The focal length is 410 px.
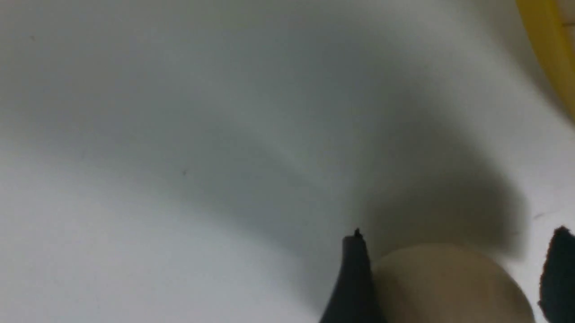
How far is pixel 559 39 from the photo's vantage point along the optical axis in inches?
4.38

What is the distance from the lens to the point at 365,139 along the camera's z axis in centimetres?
13.5

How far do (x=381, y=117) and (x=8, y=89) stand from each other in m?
0.124

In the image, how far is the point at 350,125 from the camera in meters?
0.134

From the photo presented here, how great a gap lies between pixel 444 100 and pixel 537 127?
1.23 inches

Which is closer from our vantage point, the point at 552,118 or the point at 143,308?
the point at 552,118

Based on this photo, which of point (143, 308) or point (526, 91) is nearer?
point (526, 91)

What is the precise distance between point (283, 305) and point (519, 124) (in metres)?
0.102

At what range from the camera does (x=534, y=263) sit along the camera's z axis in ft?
0.466

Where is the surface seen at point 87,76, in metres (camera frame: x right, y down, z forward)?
(-0.068, -0.030, 0.134)

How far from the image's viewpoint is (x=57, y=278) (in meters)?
0.151

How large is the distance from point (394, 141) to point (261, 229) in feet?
0.180

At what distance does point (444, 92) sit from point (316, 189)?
5.2 centimetres

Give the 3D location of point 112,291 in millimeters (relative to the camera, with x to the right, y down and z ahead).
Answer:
(-68, 46, 152)

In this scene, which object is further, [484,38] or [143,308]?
[143,308]

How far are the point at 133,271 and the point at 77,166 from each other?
42 millimetres

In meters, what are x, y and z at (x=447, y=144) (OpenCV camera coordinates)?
(0.050, -0.008, 0.134)

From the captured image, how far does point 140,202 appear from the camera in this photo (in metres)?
0.143

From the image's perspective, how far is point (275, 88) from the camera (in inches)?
5.23

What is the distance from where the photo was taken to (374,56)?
5.10 inches

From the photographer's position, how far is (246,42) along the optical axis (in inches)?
5.12
